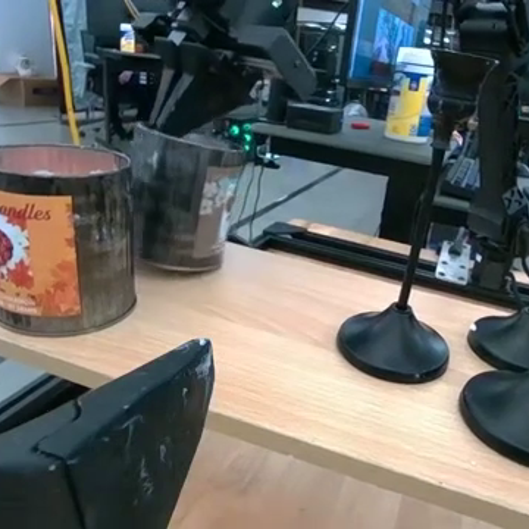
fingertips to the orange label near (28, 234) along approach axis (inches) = 4.8
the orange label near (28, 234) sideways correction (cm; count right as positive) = -15.8
